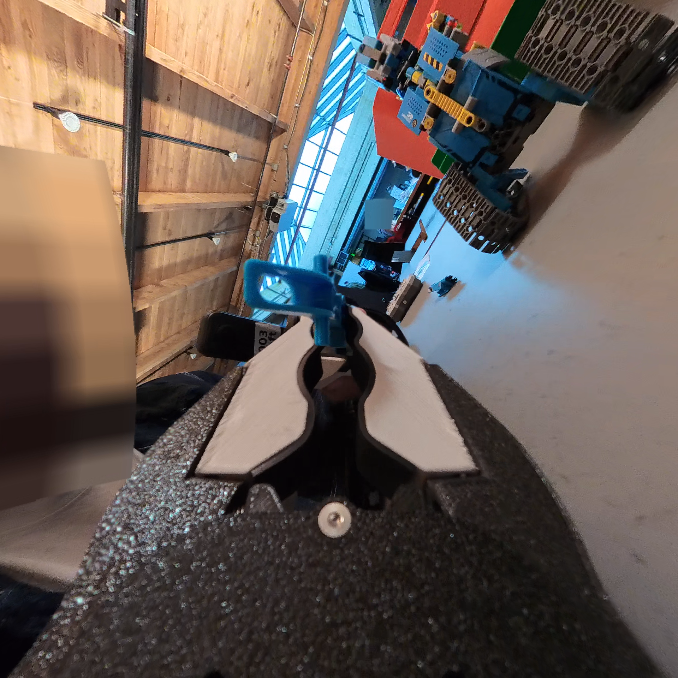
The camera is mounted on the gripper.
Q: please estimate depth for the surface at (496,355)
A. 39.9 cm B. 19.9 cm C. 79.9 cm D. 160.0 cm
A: B.
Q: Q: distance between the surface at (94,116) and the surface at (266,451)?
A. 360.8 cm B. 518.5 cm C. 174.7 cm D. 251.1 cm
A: A.
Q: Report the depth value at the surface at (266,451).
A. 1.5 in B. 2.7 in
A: B.
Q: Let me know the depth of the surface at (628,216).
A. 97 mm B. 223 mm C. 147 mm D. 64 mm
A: C.
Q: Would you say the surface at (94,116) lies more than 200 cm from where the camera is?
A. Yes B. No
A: A.
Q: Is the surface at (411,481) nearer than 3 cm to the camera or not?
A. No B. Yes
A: A.
